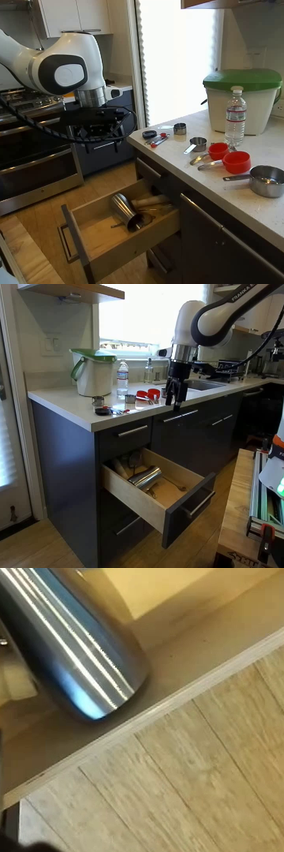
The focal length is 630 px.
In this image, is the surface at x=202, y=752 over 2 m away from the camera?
No.

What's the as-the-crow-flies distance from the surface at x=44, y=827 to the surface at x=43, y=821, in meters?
0.02

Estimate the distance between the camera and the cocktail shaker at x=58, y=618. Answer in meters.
0.46

